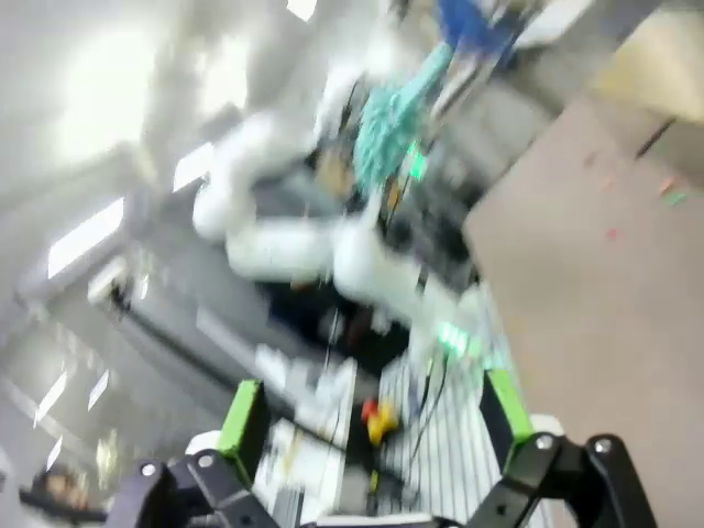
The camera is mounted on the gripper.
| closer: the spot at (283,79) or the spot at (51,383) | spot at (51,383) |
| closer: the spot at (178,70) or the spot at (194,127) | spot at (178,70) |
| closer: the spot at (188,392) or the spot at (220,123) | spot at (188,392) |
